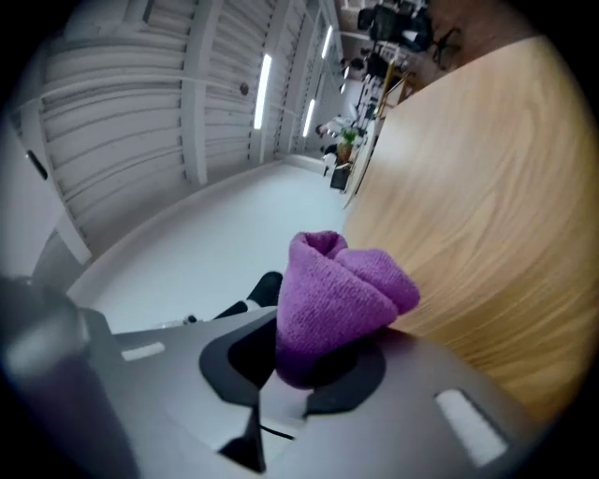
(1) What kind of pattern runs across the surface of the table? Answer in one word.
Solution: Woodgrain
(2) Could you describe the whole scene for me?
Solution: A gripper with grey and black parts holds a folded purple cloth beside a wooden tabletop, seen through a wide, round lens and turned on its side. Beyond it is a room with a white wall, a pale ribbed ceiling with long bright lights, and a potted plant. Office chairs and other furniture can be seen in the distance.
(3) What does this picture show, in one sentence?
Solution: It shows a gripper holding a bunched-up purple cloth next to a wooden table in a large, white-walled room.
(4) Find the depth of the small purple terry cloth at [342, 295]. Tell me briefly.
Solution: I'd say 7.3 cm.
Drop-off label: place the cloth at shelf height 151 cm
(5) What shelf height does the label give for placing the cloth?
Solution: The label gives a shelf height of 151 cm.
